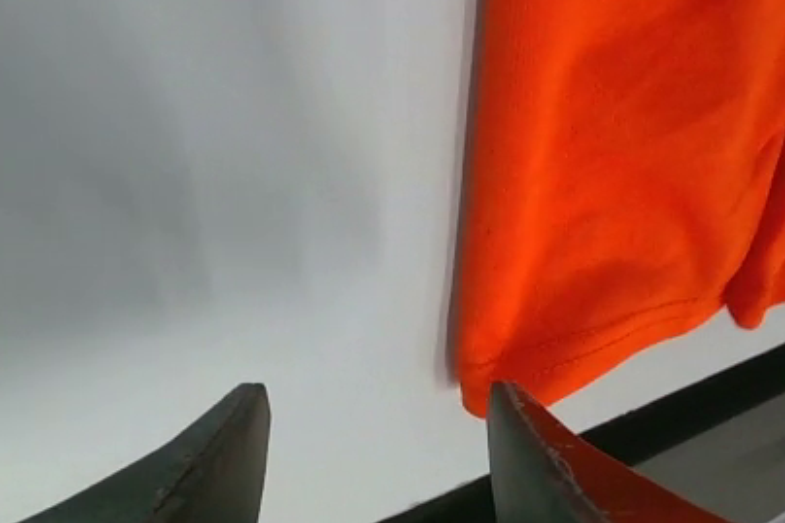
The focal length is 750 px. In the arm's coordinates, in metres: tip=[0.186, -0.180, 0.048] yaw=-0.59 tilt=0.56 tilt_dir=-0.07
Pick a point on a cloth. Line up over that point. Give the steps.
Cloth: at (737, 47)
Where the gripper would land: (291, 290)
Offset right in the picture ≈ 0.119 m
Offset up in the picture ≈ 0.046 m
Picture right, in the arm's axes = (cos(yaw), sin(yaw)) = (cos(-0.59), sin(-0.59)) = (0.831, -0.556)
Picture up, in the arm's axes = (-sin(yaw), cos(yaw)) = (0.556, 0.831)
Move = offset right × picture right + offset up × picture up = 0.119 × (0.831, -0.556) + 0.046 × (0.556, 0.831) = (0.124, -0.028) m
New position = tip + move = (0.186, -0.180) + (0.124, -0.028) = (0.310, -0.208) m
Distance to move = √(0.124² + (-0.028)²) = 0.127 m
Lined up to begin with (within 0.02 m)? 0.127 ≥ 0.02, so no
